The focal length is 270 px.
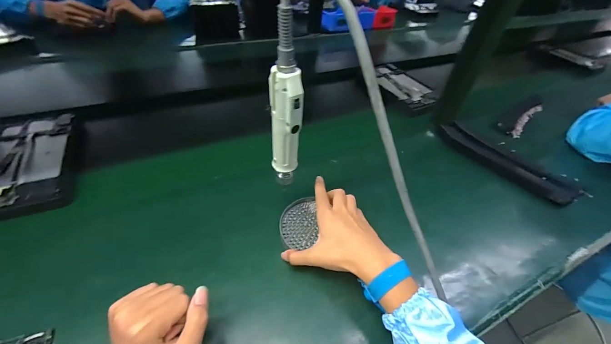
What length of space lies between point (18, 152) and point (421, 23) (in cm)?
180.6

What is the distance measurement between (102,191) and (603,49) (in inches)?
116.20

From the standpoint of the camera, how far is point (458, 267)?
1.354ft

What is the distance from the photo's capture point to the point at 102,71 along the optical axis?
122.1 cm

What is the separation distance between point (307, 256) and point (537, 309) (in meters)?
1.177

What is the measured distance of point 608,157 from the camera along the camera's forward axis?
0.610 meters

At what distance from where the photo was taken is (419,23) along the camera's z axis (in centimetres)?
156.9

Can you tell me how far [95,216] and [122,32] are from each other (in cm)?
96.4

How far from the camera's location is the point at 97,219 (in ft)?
1.539

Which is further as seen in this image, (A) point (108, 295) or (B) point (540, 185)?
(B) point (540, 185)

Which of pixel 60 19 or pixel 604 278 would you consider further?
pixel 60 19

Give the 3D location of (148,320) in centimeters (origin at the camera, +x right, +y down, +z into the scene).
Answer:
(-13.8, 13.1, 23.8)

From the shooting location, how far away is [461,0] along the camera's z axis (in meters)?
1.422

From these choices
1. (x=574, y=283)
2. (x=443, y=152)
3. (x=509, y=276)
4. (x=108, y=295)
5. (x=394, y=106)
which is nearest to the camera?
(x=108, y=295)

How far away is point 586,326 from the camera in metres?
1.054

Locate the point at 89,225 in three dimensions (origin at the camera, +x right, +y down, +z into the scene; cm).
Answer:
(-36.2, 9.0, 45.2)

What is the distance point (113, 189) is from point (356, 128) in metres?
0.524

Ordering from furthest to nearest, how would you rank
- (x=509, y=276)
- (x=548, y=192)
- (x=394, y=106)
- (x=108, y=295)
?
(x=394, y=106) → (x=548, y=192) → (x=509, y=276) → (x=108, y=295)

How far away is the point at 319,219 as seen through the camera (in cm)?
37.7

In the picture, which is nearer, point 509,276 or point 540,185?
point 509,276

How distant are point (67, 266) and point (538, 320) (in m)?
1.444

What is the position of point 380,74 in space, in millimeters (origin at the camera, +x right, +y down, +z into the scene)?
(236, -308, 852)

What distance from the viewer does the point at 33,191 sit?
16.48 inches
